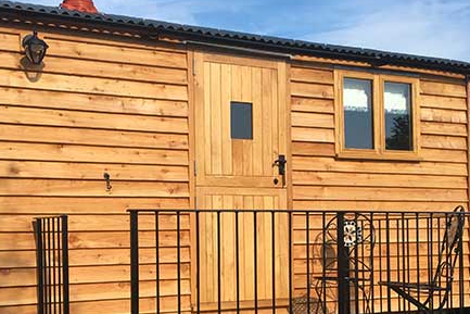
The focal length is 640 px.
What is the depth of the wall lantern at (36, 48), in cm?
507.0
